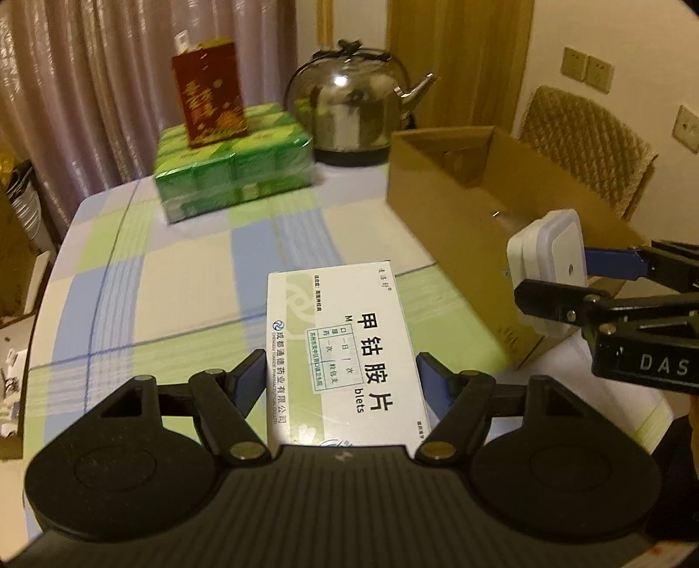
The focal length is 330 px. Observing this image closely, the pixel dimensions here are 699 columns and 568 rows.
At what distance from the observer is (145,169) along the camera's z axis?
123.7cm

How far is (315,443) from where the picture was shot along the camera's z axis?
0.118 metres

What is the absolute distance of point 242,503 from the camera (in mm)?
44

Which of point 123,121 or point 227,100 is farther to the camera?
point 123,121

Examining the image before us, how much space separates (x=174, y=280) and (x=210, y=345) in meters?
0.123

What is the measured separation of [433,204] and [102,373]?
0.447 meters

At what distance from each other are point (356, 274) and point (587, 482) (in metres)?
0.143

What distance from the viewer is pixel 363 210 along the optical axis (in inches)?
19.66

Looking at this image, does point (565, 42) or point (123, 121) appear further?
point (123, 121)

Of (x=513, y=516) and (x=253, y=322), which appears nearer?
(x=513, y=516)

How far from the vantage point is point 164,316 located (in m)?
0.354

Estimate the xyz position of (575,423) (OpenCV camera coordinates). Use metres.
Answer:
(0.056, 0.035, 0.058)

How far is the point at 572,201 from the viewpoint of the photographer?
1.215 feet

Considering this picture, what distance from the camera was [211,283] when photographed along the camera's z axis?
392 millimetres

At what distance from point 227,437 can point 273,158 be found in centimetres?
47.4

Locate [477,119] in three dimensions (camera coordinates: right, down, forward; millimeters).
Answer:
(397, -472, 827)

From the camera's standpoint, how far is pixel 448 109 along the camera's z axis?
76.5cm
